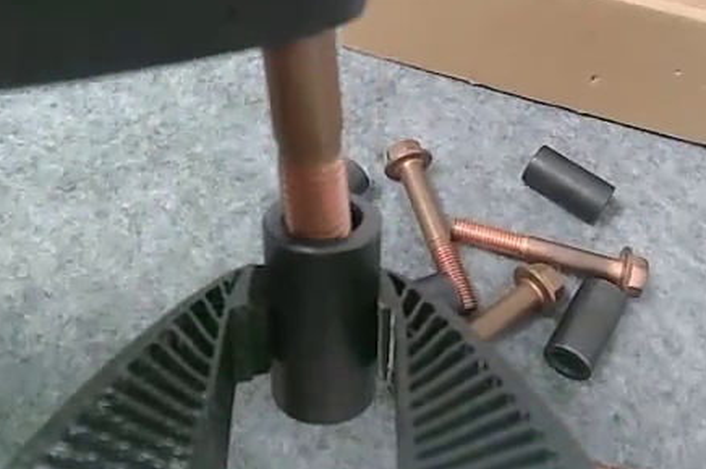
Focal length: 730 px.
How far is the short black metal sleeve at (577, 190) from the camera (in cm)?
28.7
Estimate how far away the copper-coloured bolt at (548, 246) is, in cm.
27.1
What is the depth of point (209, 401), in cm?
9.6
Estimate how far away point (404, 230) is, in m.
0.294
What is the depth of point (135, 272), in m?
0.272
